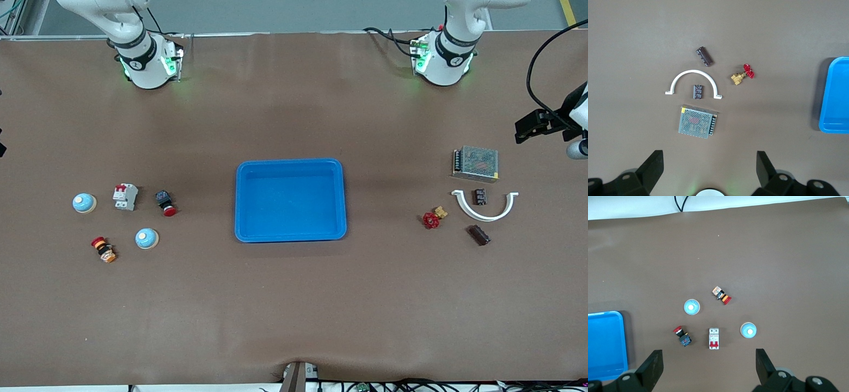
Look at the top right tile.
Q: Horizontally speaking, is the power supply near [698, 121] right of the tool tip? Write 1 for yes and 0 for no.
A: 0
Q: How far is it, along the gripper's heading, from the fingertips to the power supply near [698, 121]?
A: 395 millimeters
